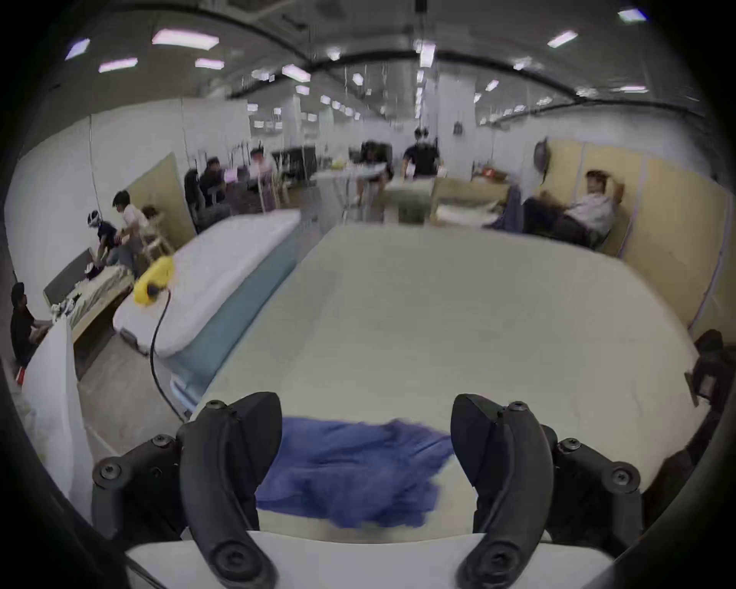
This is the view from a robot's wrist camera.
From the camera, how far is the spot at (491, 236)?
~917 mm.
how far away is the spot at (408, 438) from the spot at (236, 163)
~5610 mm.
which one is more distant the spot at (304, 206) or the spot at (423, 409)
The spot at (304, 206).
